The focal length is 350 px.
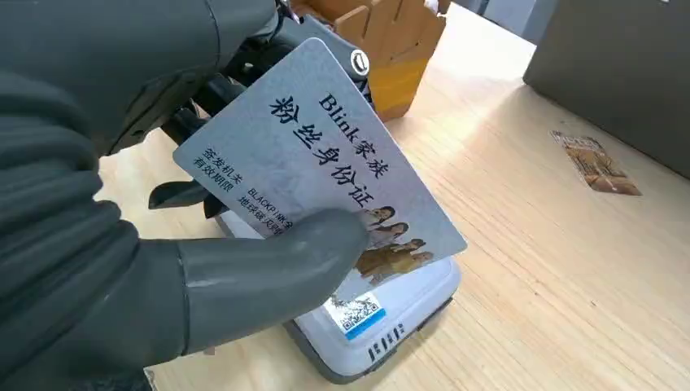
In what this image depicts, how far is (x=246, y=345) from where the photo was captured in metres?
0.16

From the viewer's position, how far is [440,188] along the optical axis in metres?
0.26

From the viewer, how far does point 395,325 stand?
16.8cm

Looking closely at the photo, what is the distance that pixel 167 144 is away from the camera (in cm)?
23.9

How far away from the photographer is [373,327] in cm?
16.4

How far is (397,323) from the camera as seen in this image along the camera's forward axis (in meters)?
0.17

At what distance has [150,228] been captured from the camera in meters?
0.19

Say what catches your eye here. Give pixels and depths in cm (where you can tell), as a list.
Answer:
- card [317,163]
- sensor [382,327]: 16.6 cm

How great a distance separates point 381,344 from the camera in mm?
162

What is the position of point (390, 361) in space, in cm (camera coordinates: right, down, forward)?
(2.0, 8.0, 17.0)
